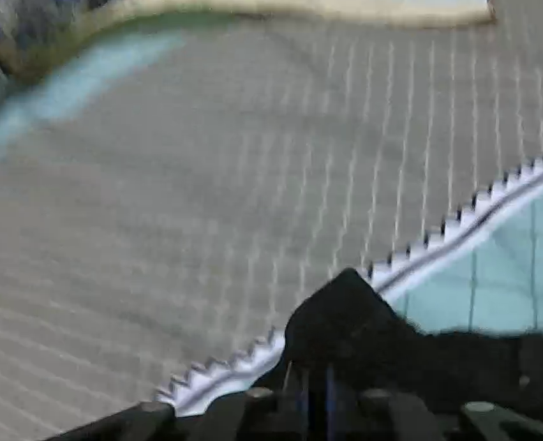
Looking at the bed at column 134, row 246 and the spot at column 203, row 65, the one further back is the spot at column 203, row 65.
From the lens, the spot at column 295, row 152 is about 0.255 m away.
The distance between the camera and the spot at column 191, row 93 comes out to 0.306 m.
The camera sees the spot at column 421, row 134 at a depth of 0.243 m.
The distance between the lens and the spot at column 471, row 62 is 0.269 m.
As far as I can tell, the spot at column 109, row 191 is 0.272 m from the camera.
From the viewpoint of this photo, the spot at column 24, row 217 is 0.279 m away.
